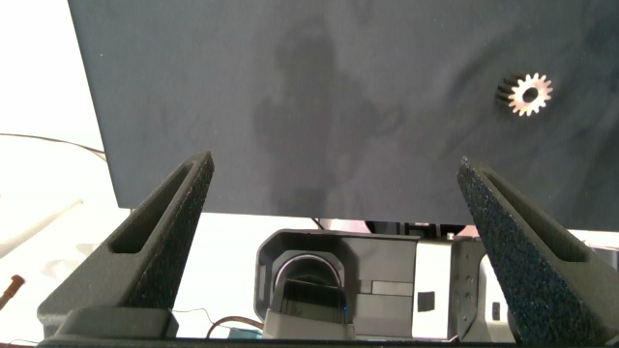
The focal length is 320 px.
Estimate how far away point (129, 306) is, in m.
0.07
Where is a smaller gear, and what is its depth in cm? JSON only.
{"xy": [523, 91], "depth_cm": 31.0}
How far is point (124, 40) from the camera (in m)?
0.32
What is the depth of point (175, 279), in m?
0.09
